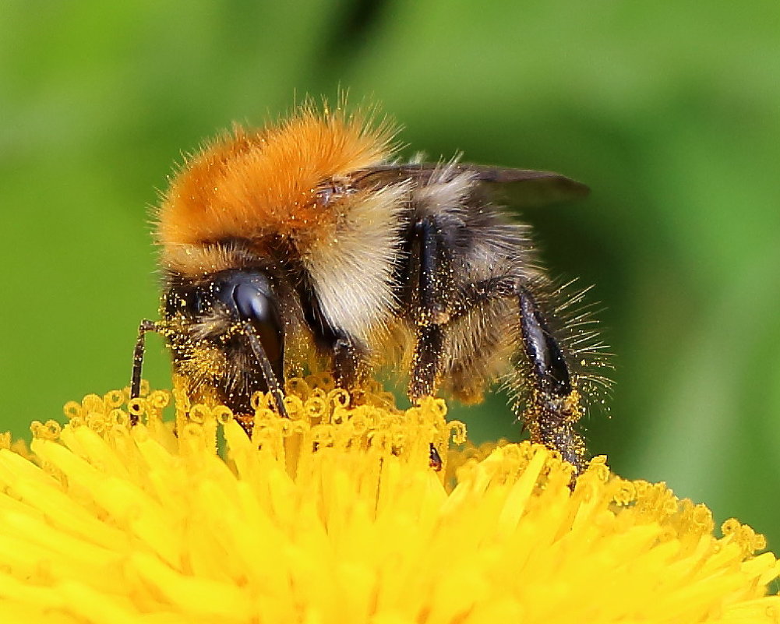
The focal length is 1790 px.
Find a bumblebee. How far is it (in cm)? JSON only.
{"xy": [365, 276], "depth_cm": 4.6}
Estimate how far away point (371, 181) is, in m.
0.047
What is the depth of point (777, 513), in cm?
6.0
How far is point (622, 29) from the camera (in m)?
0.066
